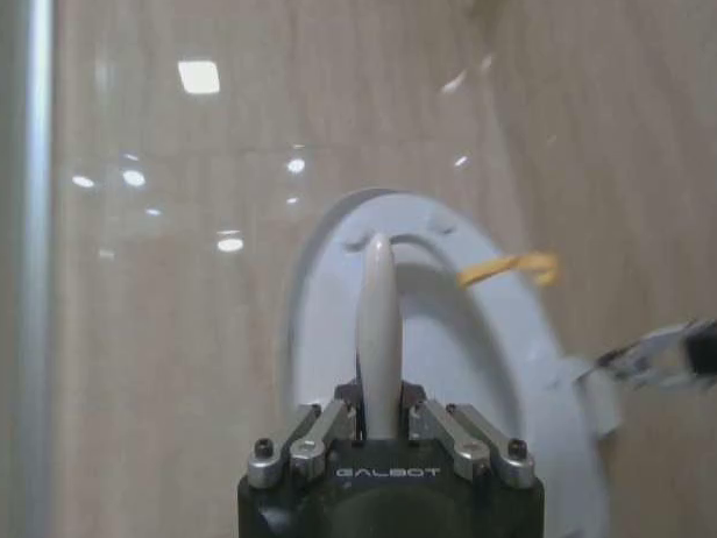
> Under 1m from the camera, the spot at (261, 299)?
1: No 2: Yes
2
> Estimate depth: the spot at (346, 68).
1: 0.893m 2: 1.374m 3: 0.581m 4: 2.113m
1
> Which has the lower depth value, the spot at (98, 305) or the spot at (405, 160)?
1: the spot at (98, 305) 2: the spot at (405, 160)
1
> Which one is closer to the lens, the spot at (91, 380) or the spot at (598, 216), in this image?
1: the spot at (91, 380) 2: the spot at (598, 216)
1
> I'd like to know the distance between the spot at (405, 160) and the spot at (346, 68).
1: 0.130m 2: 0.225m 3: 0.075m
2
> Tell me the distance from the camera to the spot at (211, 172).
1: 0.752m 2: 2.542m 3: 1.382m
1
